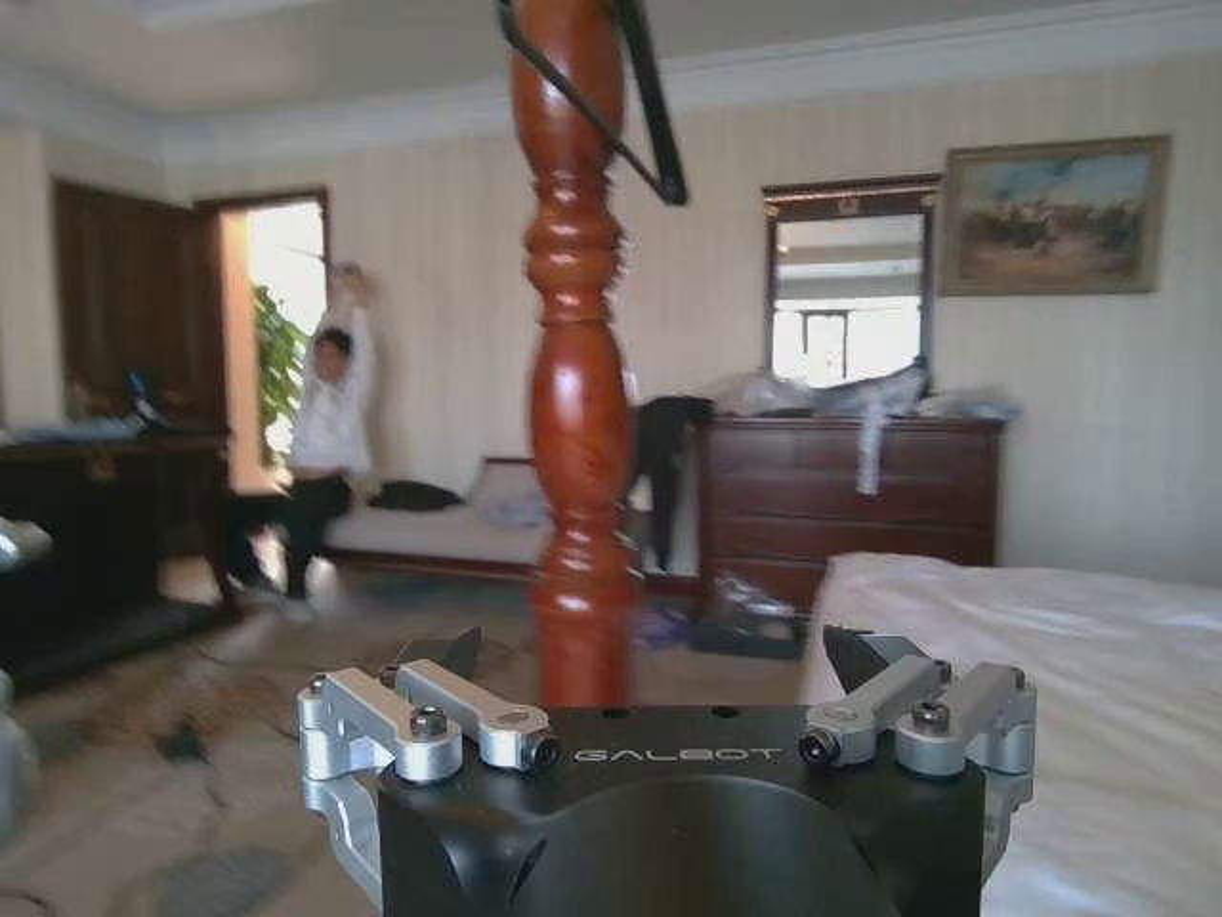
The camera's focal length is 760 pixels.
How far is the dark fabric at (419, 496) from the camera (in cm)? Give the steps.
True span ≈ 41.6 cm
Opposite edges: (380, 492), (461, 502)
Span in pixels = sqrt((461 - 380)^2 + (502 - 492)^2) = 82 px
Distance from the camera = focal length * true span / span in pixels = 760 * 41.6 / 82 = 385.6 cm
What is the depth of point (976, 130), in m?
3.165
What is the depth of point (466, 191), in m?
3.875
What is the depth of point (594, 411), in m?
0.539
